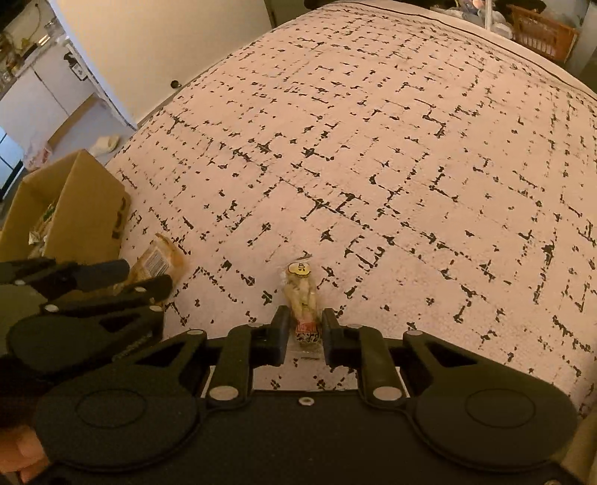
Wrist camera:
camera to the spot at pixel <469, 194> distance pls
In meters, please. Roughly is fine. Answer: 0.18
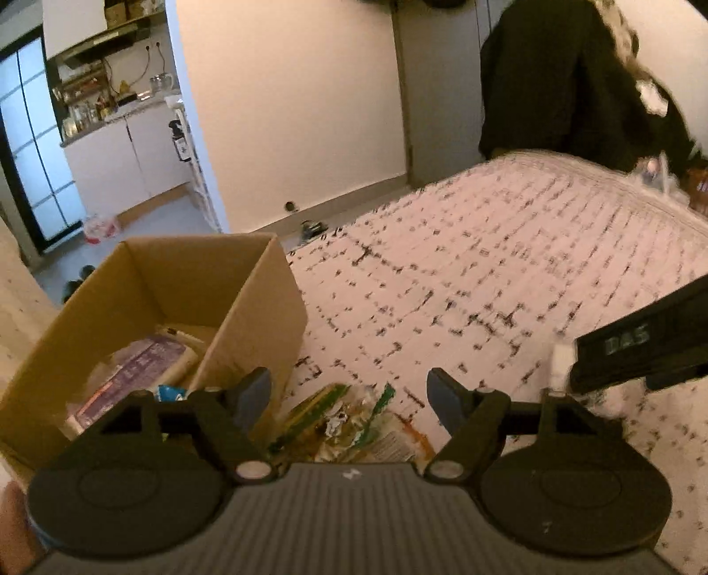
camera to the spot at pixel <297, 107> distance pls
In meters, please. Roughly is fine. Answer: 1.13
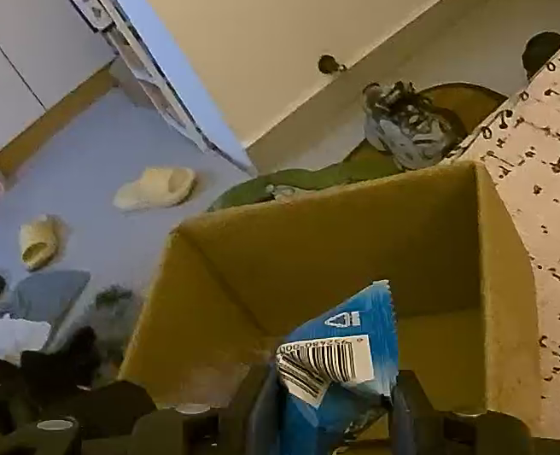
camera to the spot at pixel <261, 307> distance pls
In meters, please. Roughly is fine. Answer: 0.34
